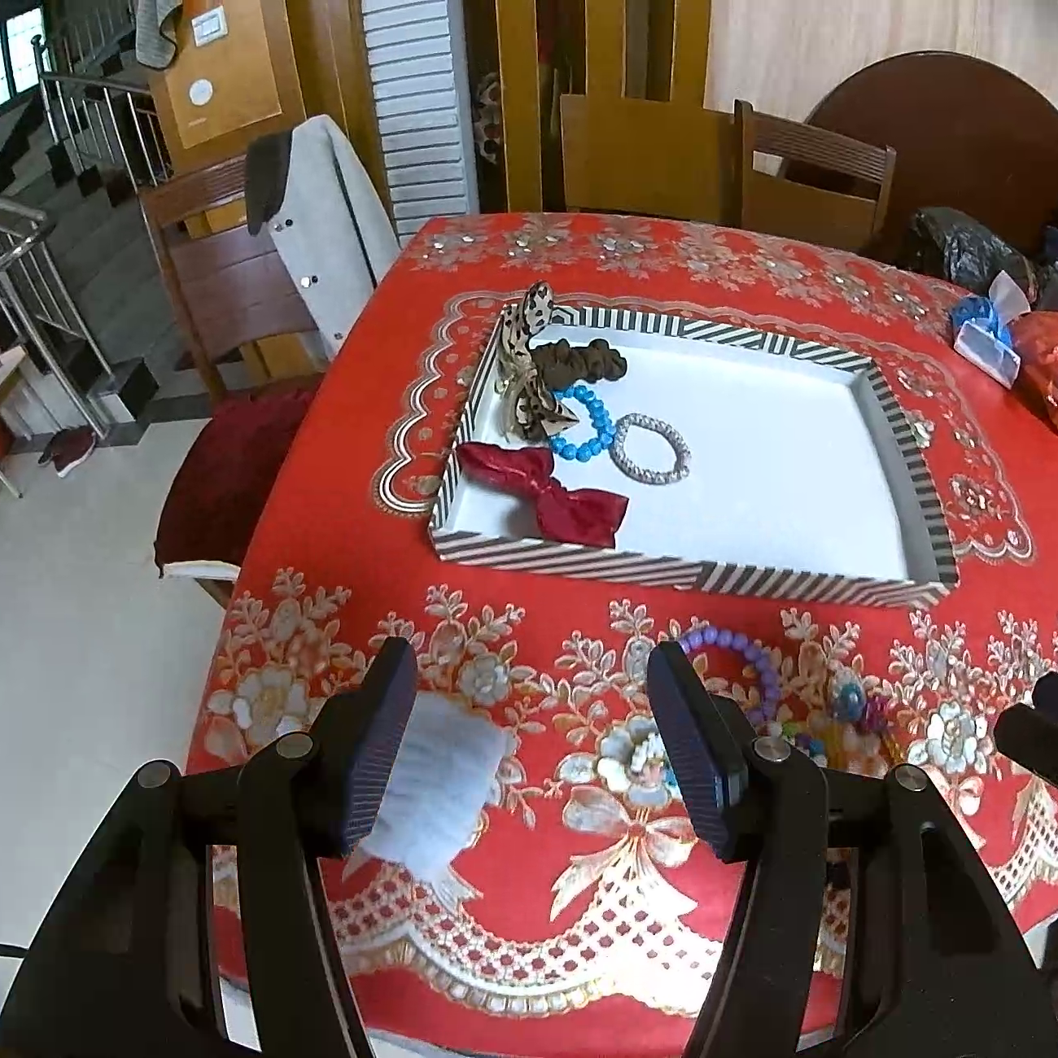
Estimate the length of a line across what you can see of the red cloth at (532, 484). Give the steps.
Real span ≈ 10.2 cm
Opposite edges: (467, 443), (614, 536)
Span in the image = √((614 - 467)² + (536 - 443)²) = 174 px
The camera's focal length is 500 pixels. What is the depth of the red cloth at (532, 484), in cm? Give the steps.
Depth = focal length · real span / span in the image = 500 · 10.2 / 174 = 29.3 cm
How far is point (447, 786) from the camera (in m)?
0.192
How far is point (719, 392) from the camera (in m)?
0.366
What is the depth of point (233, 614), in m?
0.275
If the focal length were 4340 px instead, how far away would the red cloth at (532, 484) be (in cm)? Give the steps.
Depth = focal length · real span / span in the image = 4340 · 10.2 / 174 = 254.4 cm
